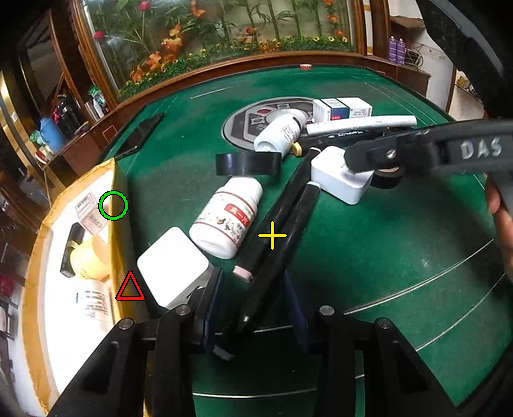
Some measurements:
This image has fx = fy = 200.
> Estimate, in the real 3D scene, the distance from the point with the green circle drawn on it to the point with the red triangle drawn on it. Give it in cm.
8.0 centimetres
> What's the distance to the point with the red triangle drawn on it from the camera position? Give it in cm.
11.6 centimetres
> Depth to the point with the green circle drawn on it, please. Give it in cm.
14.8 centimetres
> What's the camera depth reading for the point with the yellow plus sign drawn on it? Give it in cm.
13.7 centimetres
